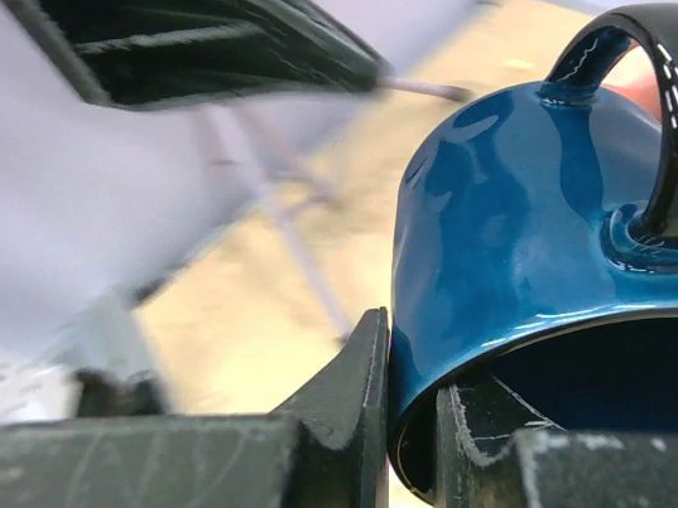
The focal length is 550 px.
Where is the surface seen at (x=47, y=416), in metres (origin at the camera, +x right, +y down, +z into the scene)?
(-0.236, 0.133, 0.482)

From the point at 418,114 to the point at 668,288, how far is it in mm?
667

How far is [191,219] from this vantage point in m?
0.814

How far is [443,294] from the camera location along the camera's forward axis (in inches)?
3.93

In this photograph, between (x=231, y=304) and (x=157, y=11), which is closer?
(x=157, y=11)

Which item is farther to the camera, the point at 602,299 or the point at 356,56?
the point at 356,56

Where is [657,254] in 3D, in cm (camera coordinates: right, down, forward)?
(5.0, 0.0, 8.0)

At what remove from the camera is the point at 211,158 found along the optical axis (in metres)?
0.780

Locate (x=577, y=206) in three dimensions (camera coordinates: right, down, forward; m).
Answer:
(0.042, -0.009, 0.093)

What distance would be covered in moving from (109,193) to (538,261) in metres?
0.730

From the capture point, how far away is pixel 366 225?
25.53 inches

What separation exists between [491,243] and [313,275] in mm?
552

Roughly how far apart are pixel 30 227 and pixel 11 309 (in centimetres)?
12.0

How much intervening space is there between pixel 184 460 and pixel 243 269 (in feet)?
2.249

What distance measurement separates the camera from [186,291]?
741 millimetres

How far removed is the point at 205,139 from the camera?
2.505ft

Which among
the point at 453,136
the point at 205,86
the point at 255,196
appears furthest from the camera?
the point at 255,196

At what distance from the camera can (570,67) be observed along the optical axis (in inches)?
4.49

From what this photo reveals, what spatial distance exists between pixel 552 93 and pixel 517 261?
52 millimetres

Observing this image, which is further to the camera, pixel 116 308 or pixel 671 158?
pixel 116 308

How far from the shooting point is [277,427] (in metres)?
0.035

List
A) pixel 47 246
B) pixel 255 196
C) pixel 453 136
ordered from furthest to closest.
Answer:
pixel 255 196, pixel 47 246, pixel 453 136

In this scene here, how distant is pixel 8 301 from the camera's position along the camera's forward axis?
753mm
